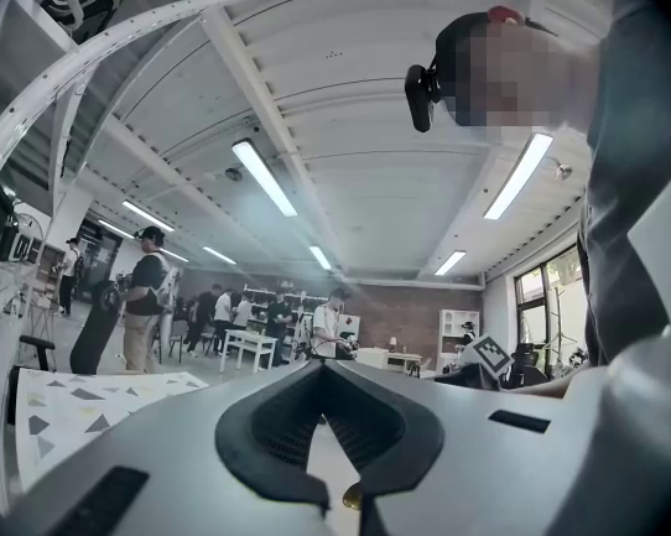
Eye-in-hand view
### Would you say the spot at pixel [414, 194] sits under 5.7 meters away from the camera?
Yes

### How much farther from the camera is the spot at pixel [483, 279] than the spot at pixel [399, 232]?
How much farther the spot at pixel [483, 279] is than the spot at pixel [399, 232] from the camera: 0.94 meters.

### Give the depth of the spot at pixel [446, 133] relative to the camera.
The camera sees the spot at pixel [446, 133] at a depth of 1.39 meters.

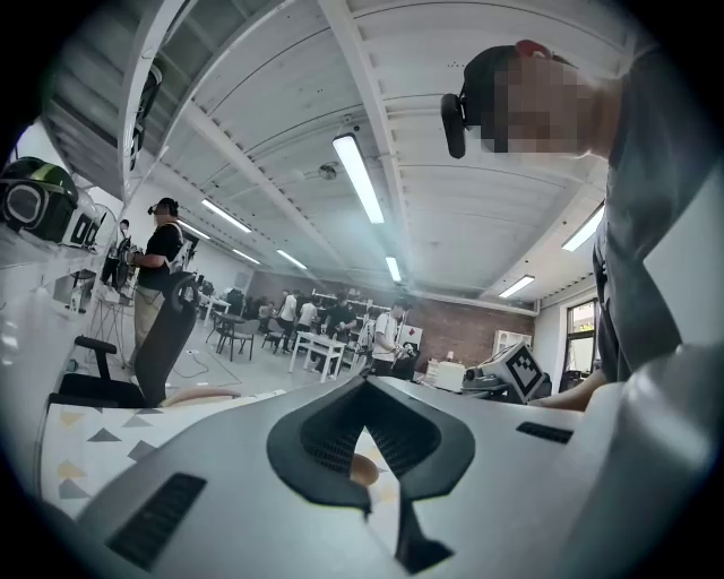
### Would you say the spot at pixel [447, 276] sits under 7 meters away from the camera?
Yes

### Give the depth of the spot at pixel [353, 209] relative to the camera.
The camera sees the spot at pixel [353, 209] at a depth of 2.62 meters.

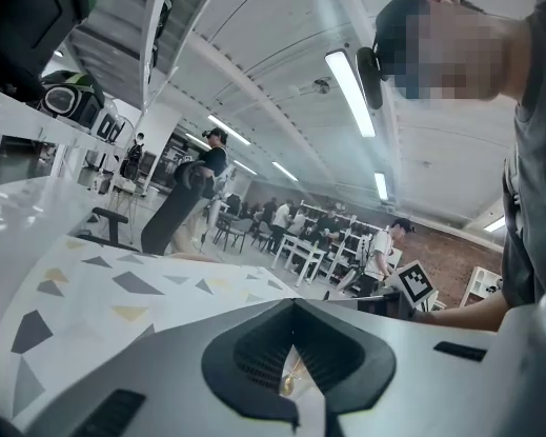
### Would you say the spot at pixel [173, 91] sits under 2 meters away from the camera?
No

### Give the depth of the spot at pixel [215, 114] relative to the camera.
The camera sees the spot at pixel [215, 114] at a depth of 3.68 meters.

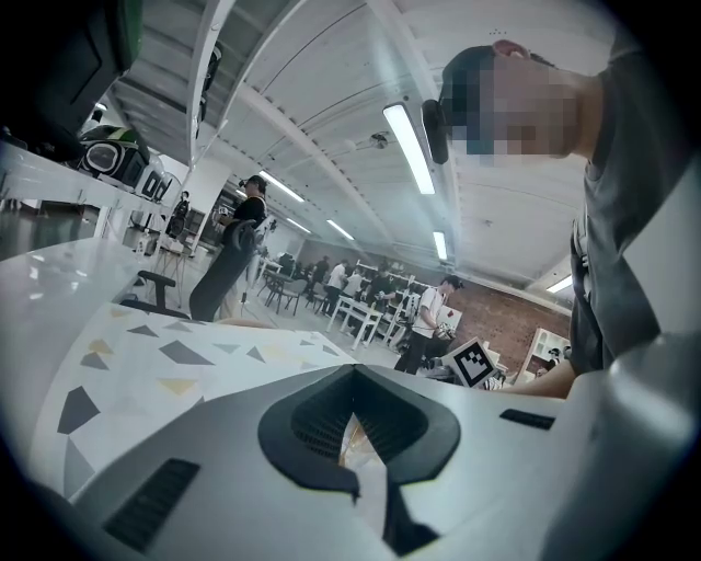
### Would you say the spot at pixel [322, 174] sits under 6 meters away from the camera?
Yes

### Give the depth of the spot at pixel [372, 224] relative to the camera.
The camera sees the spot at pixel [372, 224] at a depth of 4.31 meters.

